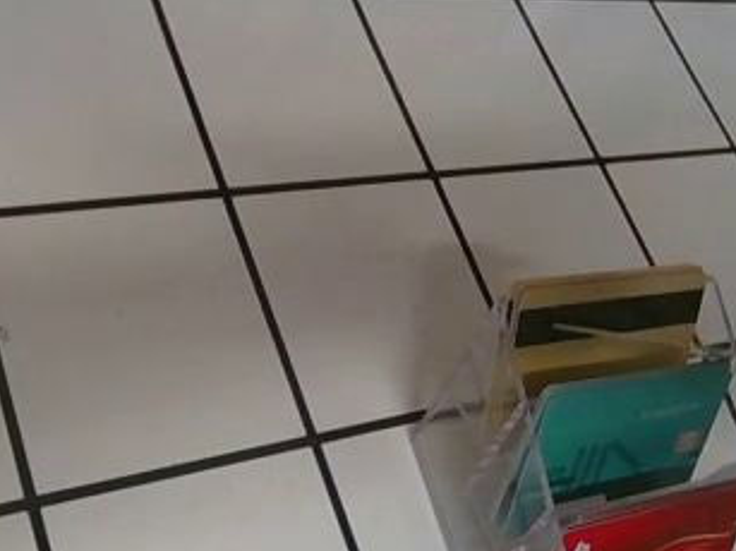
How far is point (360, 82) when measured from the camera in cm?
42.1

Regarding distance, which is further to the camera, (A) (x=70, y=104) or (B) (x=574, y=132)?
(B) (x=574, y=132)

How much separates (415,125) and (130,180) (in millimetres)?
139

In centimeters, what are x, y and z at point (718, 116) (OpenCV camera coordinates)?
(18.1, -8.2, 53.9)

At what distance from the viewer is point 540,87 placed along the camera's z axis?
1.571ft

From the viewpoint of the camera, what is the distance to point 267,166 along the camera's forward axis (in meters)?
0.372

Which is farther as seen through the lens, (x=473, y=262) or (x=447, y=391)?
(x=473, y=262)

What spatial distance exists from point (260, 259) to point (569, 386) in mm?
118

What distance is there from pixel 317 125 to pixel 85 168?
0.344 feet

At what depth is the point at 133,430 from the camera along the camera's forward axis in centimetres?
29.3

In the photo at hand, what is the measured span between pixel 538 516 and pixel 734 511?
91 millimetres

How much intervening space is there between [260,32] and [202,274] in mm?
125

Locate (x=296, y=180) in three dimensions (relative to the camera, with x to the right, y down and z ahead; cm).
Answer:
(-2.9, -3.7, 37.6)

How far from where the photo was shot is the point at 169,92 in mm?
367

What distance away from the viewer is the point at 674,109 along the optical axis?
52.3 cm

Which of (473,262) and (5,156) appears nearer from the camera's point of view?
(5,156)

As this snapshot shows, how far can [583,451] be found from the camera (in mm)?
318

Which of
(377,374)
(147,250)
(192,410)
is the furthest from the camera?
(377,374)

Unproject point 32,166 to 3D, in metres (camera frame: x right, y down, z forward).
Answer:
(-0.117, -0.039, 0.321)

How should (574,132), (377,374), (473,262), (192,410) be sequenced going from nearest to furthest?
1. (192,410)
2. (377,374)
3. (473,262)
4. (574,132)

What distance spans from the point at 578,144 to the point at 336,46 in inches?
5.00

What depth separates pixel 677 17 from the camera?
0.567 metres

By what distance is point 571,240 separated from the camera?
0.435m
